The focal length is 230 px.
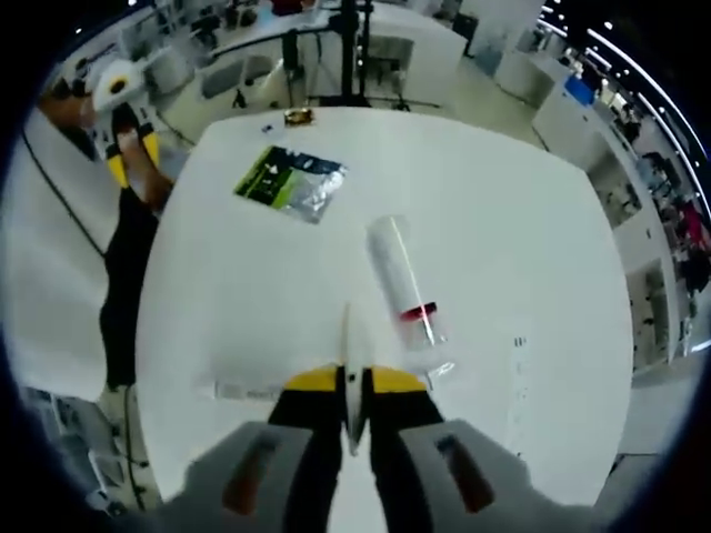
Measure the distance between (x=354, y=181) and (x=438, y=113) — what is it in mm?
1787

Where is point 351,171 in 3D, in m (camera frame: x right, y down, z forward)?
(-0.009, -0.149, 0.355)

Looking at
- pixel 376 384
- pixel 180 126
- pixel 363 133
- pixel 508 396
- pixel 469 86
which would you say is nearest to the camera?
pixel 376 384

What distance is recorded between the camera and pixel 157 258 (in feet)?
0.923

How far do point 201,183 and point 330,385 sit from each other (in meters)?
0.417

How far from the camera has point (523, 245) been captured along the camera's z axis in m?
0.329

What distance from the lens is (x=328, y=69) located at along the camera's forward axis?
1275 mm

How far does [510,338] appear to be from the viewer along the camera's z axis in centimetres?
27.2

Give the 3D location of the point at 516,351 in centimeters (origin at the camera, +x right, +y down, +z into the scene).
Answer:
(23.2, 12.9, 26.5)

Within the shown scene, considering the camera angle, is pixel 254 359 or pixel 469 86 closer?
pixel 254 359

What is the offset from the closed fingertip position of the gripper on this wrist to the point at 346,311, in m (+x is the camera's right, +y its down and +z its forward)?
(-0.025, 0.002, 0.149)

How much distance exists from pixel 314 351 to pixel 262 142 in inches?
14.84

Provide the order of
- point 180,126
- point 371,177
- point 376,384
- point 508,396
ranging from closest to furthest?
1. point 376,384
2. point 508,396
3. point 371,177
4. point 180,126

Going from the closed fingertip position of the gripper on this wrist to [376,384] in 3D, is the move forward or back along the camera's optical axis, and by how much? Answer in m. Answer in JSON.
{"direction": "back", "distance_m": 0.041}

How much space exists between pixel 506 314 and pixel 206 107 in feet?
8.357

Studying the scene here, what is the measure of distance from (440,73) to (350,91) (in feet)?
4.283

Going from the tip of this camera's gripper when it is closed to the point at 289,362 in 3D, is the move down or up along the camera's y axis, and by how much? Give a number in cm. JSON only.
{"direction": "down", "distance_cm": 6.2}

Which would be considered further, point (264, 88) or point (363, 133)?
point (264, 88)

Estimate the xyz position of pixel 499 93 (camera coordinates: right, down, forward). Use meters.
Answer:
(1.840, -2.201, 1.973)

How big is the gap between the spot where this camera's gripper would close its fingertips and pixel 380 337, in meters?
0.145

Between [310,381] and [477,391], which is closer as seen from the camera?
[310,381]

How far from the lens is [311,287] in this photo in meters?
0.285

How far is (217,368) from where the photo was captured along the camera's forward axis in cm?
23.7

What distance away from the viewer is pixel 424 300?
287 mm

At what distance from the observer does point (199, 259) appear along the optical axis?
28.7 cm

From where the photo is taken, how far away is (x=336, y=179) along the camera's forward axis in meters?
0.347

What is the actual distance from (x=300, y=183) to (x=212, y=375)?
0.306 metres
